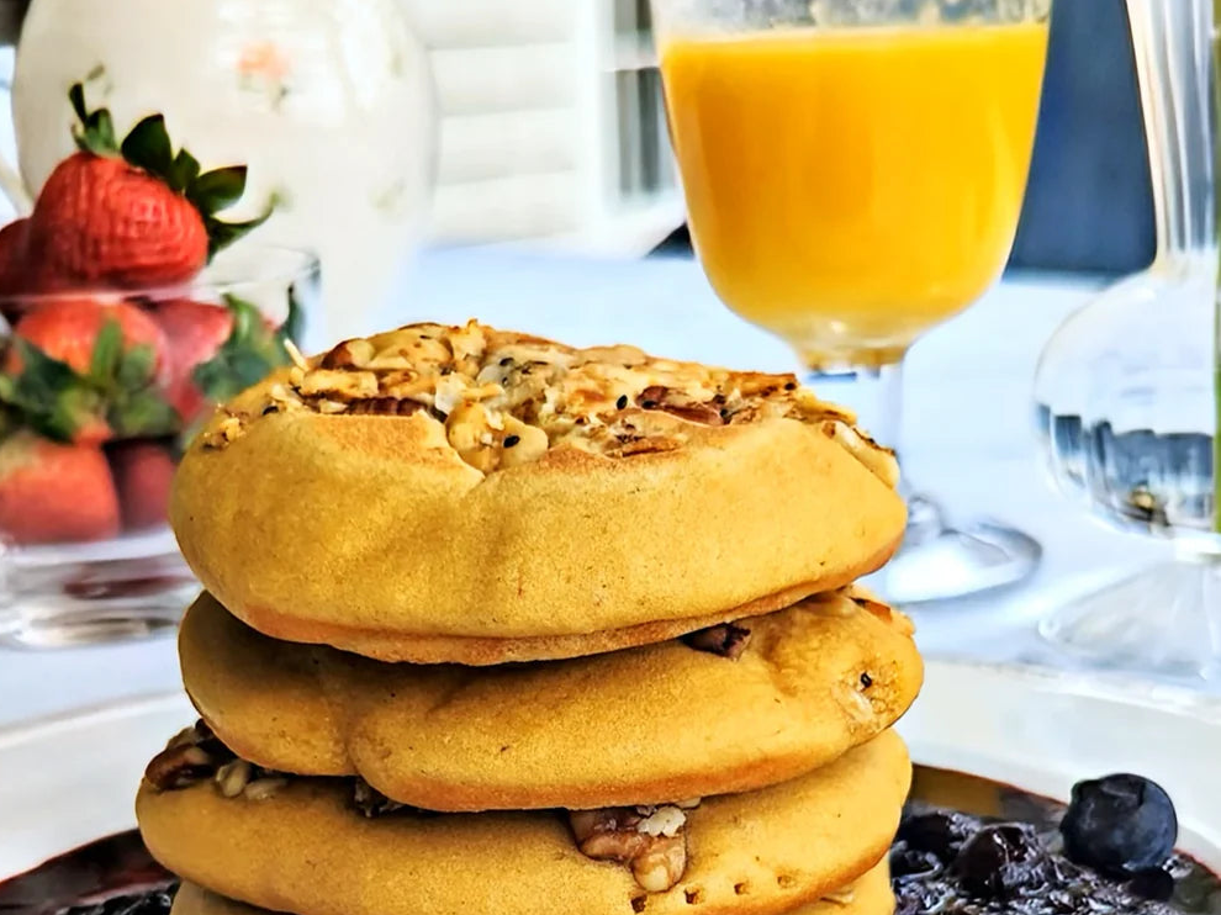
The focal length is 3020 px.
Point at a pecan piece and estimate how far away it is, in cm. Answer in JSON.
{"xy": [637, 841], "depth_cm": 31.8}
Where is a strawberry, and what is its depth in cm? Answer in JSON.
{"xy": [130, 209], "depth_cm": 46.1}
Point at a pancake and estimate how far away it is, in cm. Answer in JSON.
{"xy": [528, 856], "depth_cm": 31.8}
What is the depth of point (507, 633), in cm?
30.6
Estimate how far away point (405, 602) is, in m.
0.307
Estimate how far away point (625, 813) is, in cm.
32.2
